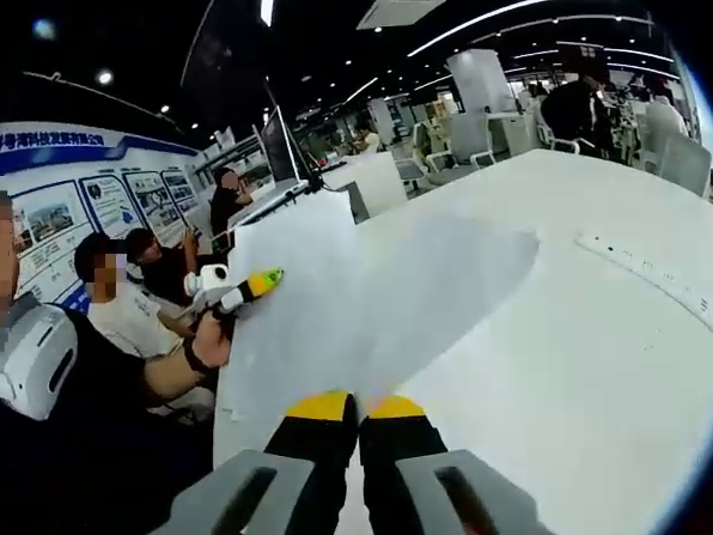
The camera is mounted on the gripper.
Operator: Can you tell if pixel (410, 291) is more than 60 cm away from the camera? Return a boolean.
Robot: false
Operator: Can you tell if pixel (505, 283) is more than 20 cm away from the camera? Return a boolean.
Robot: true
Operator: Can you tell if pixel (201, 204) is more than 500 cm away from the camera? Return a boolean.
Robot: false
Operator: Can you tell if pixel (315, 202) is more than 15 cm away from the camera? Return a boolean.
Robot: true
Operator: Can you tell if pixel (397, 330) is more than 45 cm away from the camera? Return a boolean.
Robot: false
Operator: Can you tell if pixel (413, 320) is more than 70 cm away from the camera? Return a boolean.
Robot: false
